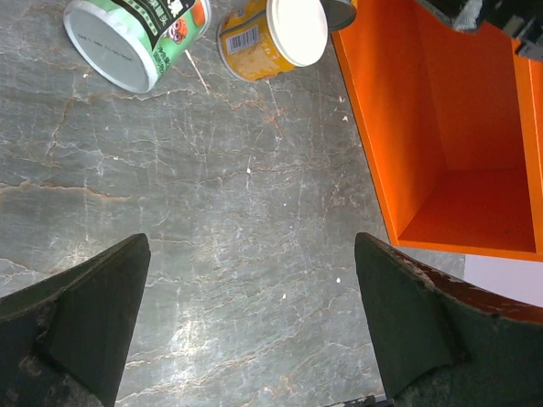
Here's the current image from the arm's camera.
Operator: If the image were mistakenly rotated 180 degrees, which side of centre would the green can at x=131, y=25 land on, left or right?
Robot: right
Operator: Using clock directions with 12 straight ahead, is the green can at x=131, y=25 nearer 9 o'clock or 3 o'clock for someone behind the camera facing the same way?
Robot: 9 o'clock
